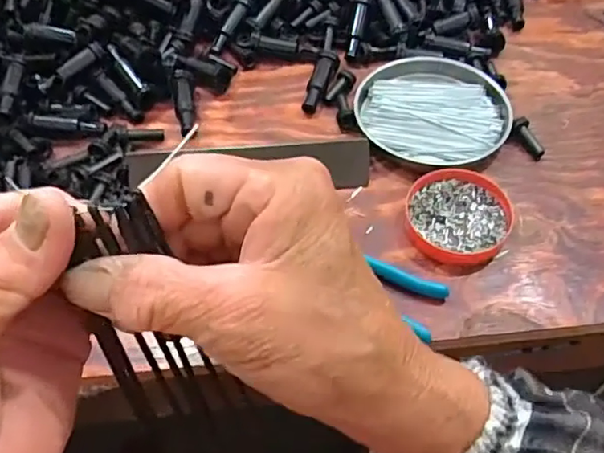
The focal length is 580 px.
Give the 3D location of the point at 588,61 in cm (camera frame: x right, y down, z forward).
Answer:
(29.1, -16.8, 57.1)

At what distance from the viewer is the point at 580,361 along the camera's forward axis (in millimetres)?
1215

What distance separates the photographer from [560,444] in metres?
0.201

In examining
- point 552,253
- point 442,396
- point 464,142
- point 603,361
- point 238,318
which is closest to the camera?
point 238,318

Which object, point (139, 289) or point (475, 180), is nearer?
point (139, 289)

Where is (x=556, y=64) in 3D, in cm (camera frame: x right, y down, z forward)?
(25.7, -16.3, 56.9)

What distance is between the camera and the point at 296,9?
58.7cm

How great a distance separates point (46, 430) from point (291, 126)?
36.4 cm

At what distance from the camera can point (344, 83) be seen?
0.539m

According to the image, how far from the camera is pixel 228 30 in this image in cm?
57.9

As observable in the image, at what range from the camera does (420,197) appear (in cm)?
45.4

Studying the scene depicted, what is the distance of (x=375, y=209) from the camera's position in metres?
0.458

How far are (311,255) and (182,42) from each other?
451 mm

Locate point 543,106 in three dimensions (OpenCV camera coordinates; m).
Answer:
(0.226, -0.113, 0.529)

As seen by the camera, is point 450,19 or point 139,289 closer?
point 139,289

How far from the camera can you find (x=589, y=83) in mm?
550

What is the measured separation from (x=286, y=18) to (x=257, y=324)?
480mm

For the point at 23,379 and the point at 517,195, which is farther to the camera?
the point at 517,195

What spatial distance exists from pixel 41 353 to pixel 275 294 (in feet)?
0.359

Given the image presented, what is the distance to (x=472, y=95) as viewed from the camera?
531 millimetres

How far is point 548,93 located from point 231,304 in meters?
0.474

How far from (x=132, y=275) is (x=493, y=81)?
432 mm

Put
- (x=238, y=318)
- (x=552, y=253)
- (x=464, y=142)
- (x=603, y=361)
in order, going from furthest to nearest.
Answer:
(x=603, y=361)
(x=464, y=142)
(x=552, y=253)
(x=238, y=318)
